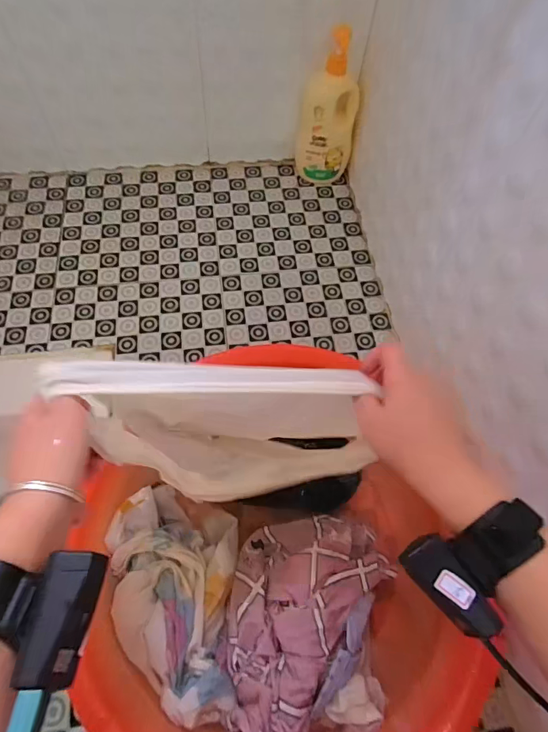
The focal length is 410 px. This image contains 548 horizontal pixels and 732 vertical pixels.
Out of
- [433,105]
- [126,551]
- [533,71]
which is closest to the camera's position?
[533,71]

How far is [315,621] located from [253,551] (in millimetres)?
97

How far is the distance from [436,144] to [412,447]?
16.52 inches

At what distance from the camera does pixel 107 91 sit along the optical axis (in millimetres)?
717

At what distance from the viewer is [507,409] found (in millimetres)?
446

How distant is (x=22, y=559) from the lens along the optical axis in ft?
0.85

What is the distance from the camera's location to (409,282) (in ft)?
2.09

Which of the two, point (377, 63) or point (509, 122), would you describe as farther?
point (377, 63)

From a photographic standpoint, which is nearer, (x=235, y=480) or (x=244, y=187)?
(x=235, y=480)

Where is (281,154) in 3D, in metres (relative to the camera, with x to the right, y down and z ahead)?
(0.015, -0.438, 0.861)

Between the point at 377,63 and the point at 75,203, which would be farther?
the point at 75,203

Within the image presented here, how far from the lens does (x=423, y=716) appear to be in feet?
1.30

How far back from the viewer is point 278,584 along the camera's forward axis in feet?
1.51

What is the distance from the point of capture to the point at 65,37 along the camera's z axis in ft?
2.15

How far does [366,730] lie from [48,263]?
80.4 centimetres

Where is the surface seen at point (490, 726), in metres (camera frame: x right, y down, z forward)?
(0.248, 0.413, 0.476)

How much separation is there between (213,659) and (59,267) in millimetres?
649

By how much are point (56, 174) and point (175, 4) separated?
39.7 centimetres

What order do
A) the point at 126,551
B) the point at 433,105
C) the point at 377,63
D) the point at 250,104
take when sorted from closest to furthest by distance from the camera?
1. the point at 126,551
2. the point at 433,105
3. the point at 377,63
4. the point at 250,104

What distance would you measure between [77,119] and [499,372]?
2.673 ft

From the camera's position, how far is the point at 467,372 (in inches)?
20.04

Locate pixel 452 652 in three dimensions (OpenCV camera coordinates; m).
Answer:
(0.178, 0.285, 0.414)

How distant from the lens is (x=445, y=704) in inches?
15.32
